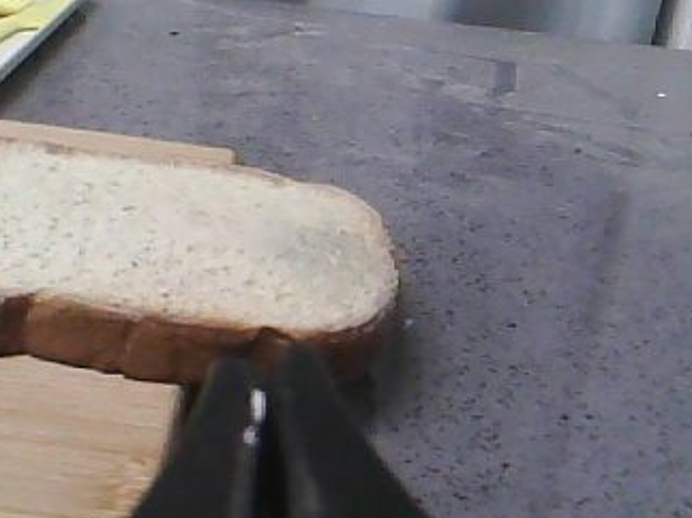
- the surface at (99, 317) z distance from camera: 26.6 centimeters.
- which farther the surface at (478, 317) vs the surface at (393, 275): The surface at (478, 317).
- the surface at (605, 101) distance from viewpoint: 61.7 centimeters.
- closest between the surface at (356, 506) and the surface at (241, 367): The surface at (356, 506).
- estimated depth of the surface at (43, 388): 26.2 centimeters.
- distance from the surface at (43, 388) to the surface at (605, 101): 43.7 centimeters.
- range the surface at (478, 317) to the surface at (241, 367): 25.8 centimeters.
